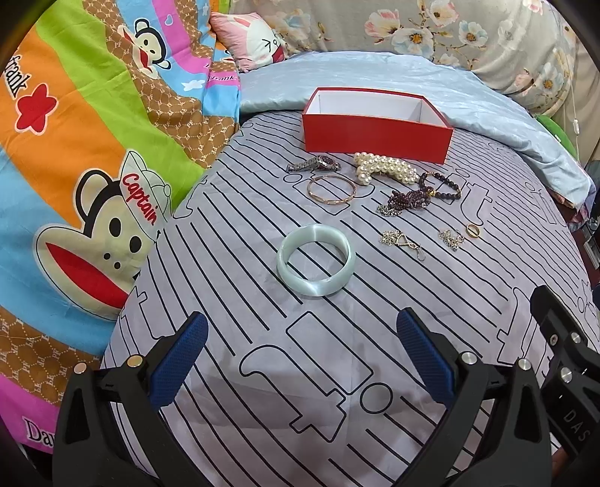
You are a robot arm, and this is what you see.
Question: Determine whether the spot at (266, 79) or the spot at (412, 300) is closer to the camera.
Answer: The spot at (412, 300).

Question: What distance separates the spot at (419, 120) from the camera?
Answer: Roughly 40.5 centimeters.

Question: Between the spot at (404, 299) and the spot at (248, 80), what's the distance?
Answer: Roughly 79.0 centimeters.

Question: From where this photo was taken, how far away is the spot at (189, 280)?
Answer: Roughly 22.0 centimeters.

Question: How far is the spot at (248, 80) from where the picture was taken?
Answer: Roughly 62.4 centimeters.

